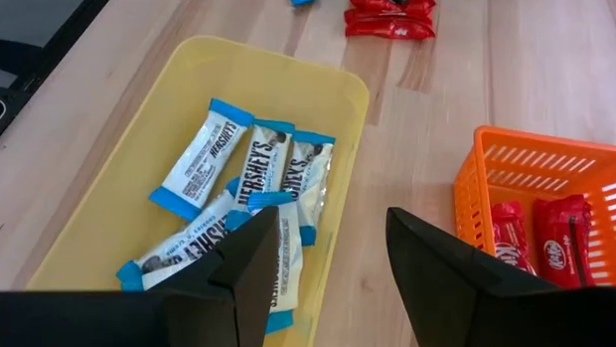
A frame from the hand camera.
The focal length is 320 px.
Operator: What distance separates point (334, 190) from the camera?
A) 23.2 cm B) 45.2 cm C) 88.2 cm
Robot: A)
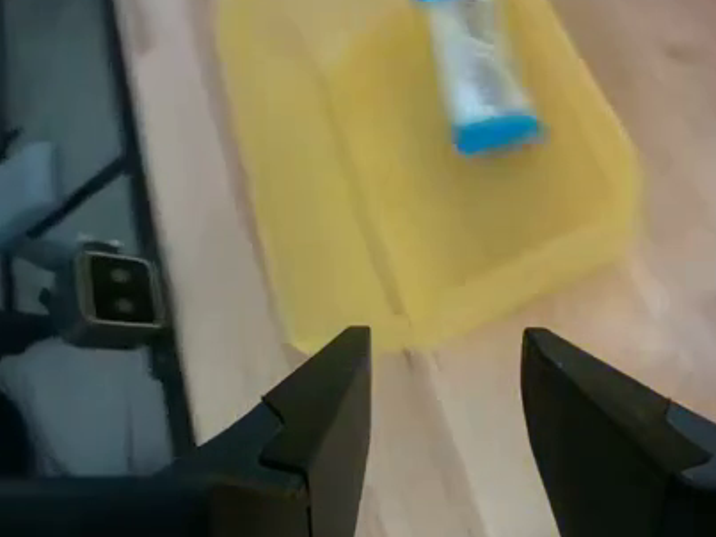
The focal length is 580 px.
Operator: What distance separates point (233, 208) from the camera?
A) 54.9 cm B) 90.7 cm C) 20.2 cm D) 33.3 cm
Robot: D)
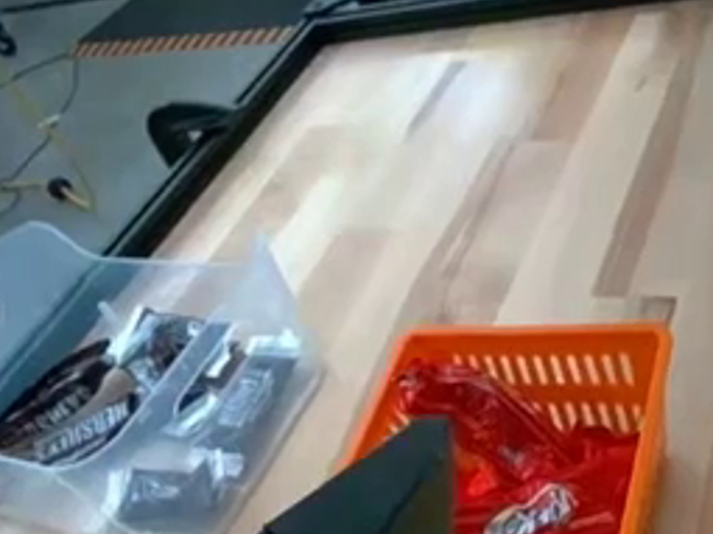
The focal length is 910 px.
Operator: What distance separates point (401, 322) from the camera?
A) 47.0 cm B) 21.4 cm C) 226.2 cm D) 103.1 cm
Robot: A)
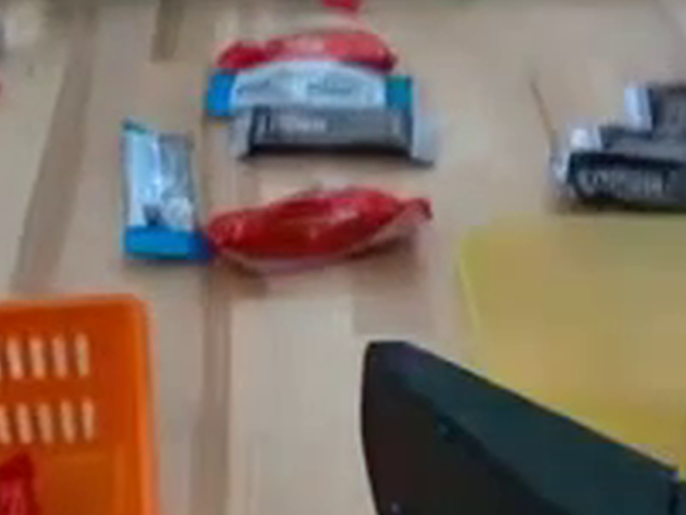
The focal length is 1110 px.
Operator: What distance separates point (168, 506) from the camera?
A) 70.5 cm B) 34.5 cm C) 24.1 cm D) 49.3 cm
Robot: B)
